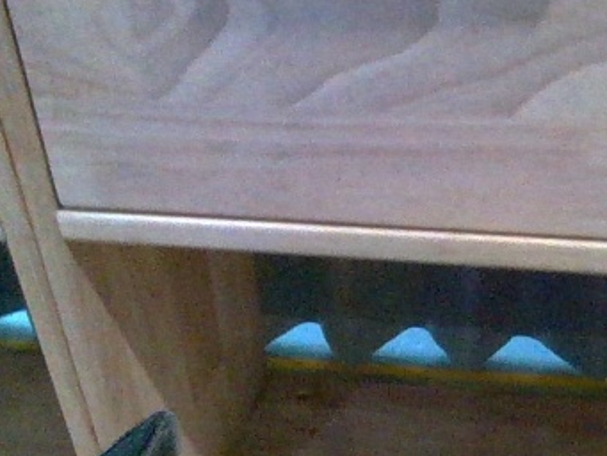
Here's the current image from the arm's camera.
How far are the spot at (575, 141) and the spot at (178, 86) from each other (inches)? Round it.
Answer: 8 inches
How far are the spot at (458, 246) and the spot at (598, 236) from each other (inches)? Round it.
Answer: 3 inches
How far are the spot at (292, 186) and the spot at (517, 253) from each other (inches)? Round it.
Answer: 5 inches
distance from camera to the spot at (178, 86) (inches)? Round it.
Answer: 14 inches
